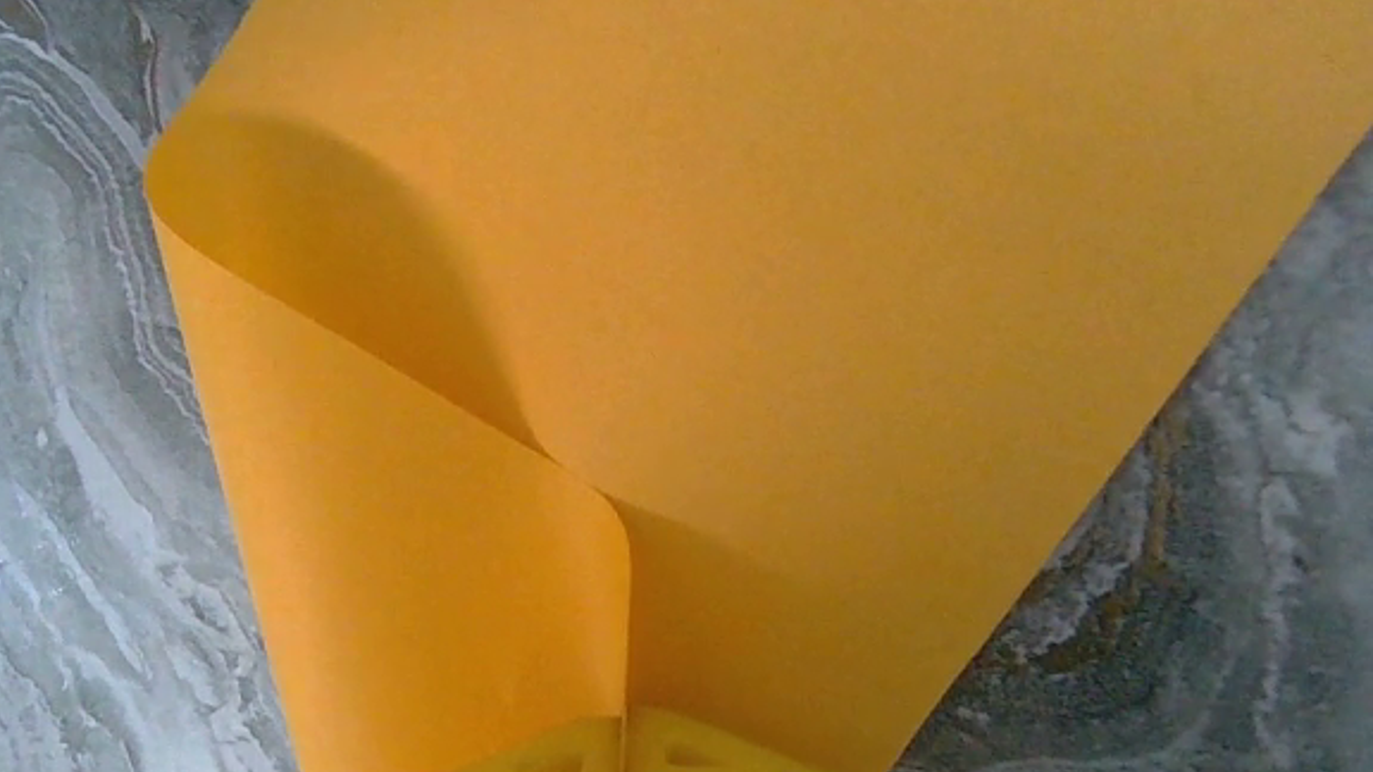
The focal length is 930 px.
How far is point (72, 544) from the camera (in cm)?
12.7
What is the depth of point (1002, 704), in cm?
8.1
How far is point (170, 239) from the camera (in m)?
0.109
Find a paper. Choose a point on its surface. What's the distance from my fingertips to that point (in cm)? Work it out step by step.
Where the fingertips would meet: pixel (623, 761), depth ≈ 9.3 cm
Paper: pixel (809, 187), depth ≈ 8.1 cm
Forward = object depth - fingertip depth = 8.1 - 9.3 = -1.2 cm
Right of the fingertips ≈ 1.6 cm
Down from the fingertips ≈ -5.5 cm
Total distance = √(forward² + right² + down²) = √((-1.2)² + 1.6² + (-5.5)²) = 5.9 cm
